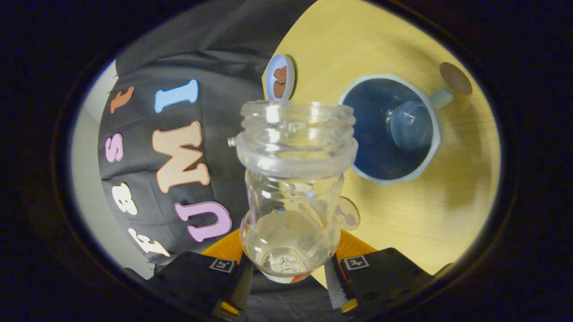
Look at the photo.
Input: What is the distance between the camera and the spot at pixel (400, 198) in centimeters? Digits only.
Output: 16.9
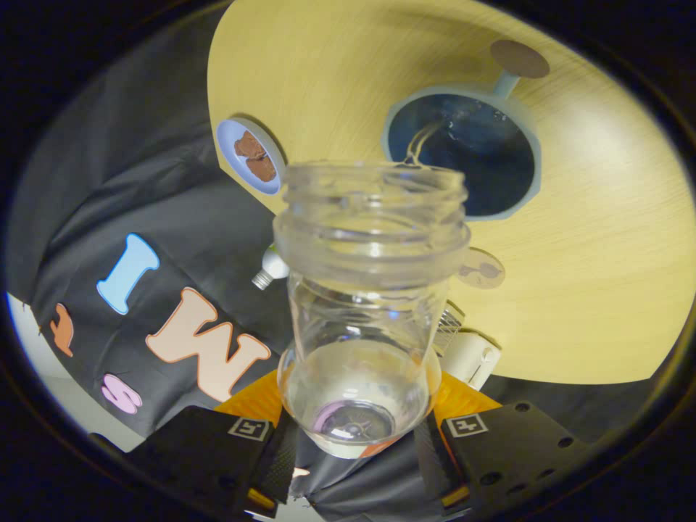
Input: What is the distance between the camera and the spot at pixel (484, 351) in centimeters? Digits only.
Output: 37.7
